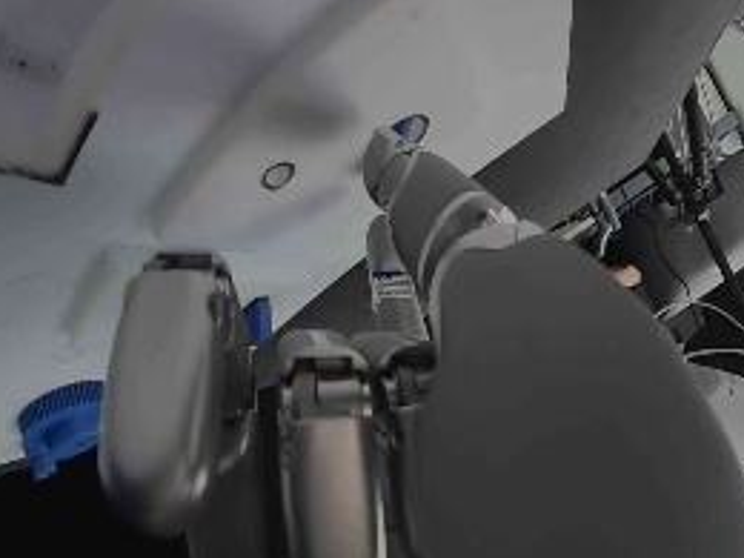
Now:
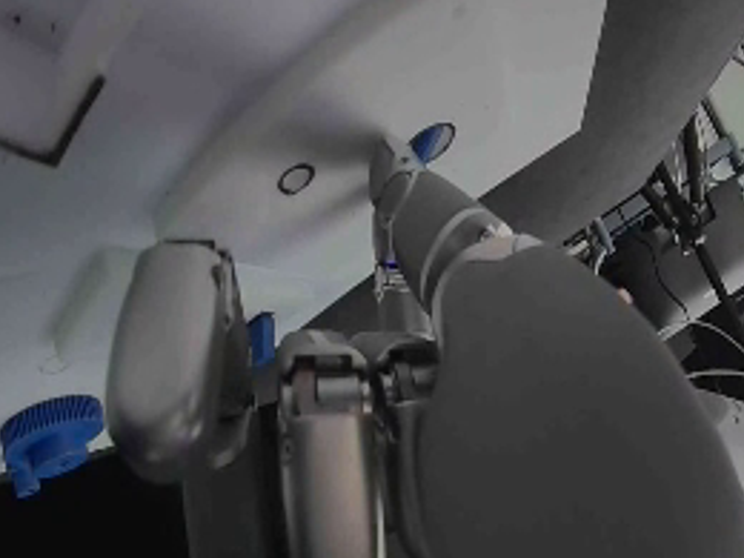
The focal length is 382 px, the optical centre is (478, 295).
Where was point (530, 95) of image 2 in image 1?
[506, 81]
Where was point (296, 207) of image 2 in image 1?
[283, 199]
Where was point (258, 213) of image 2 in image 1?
[249, 205]
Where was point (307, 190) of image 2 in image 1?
[290, 185]
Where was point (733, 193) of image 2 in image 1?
[741, 167]
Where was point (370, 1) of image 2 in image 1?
[332, 13]
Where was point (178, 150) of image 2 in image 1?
[172, 156]
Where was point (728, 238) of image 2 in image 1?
[735, 214]
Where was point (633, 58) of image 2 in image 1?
[614, 38]
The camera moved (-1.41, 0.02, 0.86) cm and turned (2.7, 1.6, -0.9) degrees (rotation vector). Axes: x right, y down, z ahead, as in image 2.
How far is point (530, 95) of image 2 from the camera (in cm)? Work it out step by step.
Same point in image 1: (506, 81)
Lens distortion: too large to triangulate
Depth by eye ≈ 16.2 cm
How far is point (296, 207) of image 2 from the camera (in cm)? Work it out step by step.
Same point in image 1: (283, 199)
Lens distortion: too large to triangulate
Depth by eye ≈ 12.2 cm
